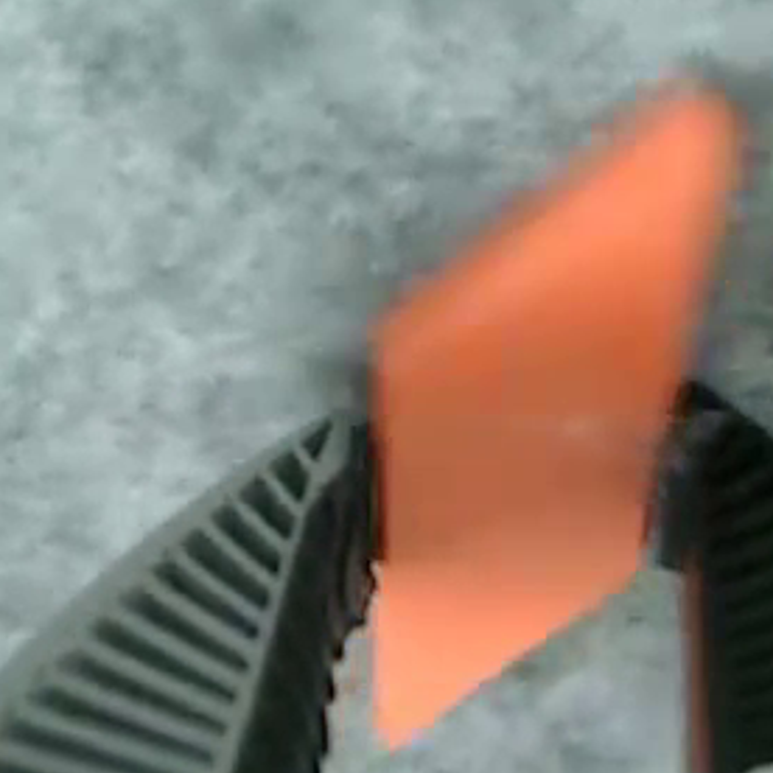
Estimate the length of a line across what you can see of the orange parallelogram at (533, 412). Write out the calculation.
Physical size ≈ 2.8 cm
Endpoints: (370, 371), (663, 446)
Apparent size = √((663 - 370)² + (446 - 371)²) = 302 px
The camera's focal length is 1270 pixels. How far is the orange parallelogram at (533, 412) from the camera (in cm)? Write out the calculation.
Depth = focal length · physical size / apparent size = 1270 · 2.8 / 302 = 11.8 cm
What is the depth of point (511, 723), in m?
0.148
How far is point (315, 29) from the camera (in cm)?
10.8
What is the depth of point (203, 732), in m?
0.085
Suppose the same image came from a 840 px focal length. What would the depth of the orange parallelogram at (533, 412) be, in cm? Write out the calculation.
Depth = focal length · physical size / apparent size = 840 · 2.8 / 302 = 7.8 cm
